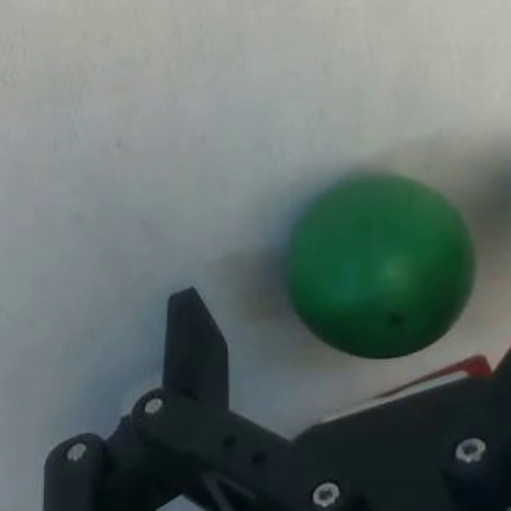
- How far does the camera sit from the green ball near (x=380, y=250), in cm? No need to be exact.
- 22 cm.
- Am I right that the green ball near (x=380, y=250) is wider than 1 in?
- Yep.
